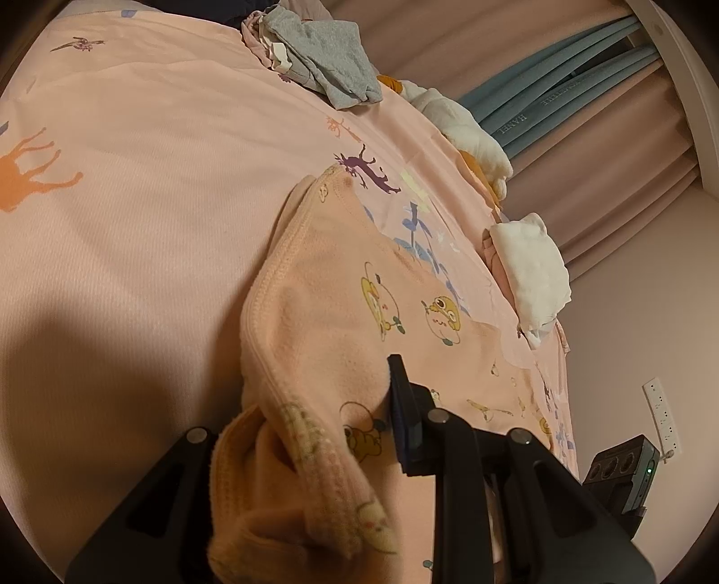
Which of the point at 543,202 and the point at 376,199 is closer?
the point at 376,199

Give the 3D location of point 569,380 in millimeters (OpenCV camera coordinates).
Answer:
(1100, 455, 1091)

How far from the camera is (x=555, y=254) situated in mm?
573

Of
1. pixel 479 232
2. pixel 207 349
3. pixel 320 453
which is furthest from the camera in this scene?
pixel 479 232

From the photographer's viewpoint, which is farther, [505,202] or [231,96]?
[505,202]

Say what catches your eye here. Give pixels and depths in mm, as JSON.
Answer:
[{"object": "peach cartoon-print garment", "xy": [314, 449], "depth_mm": 56}]

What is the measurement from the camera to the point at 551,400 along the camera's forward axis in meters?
0.512

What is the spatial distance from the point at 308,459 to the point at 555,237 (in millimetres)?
1718

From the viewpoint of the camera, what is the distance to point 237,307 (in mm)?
94

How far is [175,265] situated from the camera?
0.265 ft

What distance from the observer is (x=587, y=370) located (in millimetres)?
1026

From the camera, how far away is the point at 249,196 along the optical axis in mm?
129

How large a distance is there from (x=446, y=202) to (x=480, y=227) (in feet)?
0.328

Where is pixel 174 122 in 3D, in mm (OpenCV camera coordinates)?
(-107, -99, 109)

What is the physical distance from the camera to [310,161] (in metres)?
0.204

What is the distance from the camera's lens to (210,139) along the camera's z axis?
0.416ft

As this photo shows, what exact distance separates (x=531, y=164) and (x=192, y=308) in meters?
1.522

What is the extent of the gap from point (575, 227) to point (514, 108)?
77.1 cm
